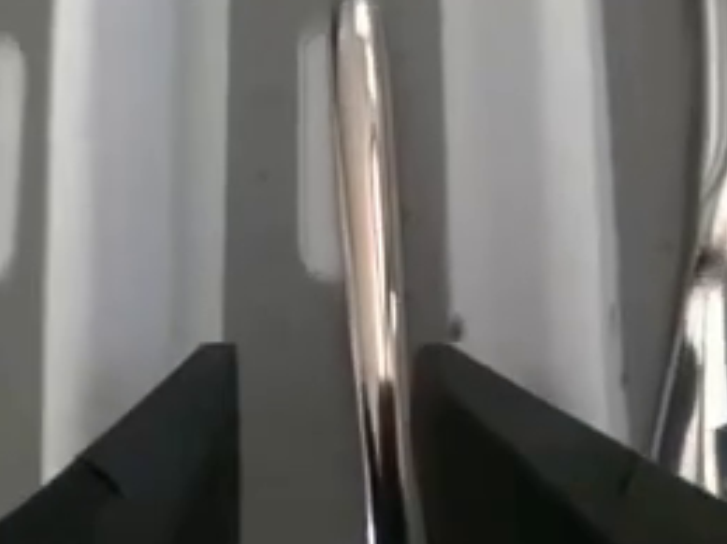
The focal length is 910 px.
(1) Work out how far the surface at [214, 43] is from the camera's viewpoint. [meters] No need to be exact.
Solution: That's 0.15 meters.
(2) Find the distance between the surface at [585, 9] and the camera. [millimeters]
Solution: Depth: 144 millimeters.
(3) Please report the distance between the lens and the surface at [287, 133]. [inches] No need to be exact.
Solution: That's 6 inches.
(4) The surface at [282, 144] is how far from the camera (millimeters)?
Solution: Approximately 147 millimeters.
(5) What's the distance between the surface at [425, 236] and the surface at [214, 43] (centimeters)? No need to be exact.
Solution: It comes to 5 centimeters.
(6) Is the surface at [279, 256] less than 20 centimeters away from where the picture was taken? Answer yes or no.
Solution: Yes
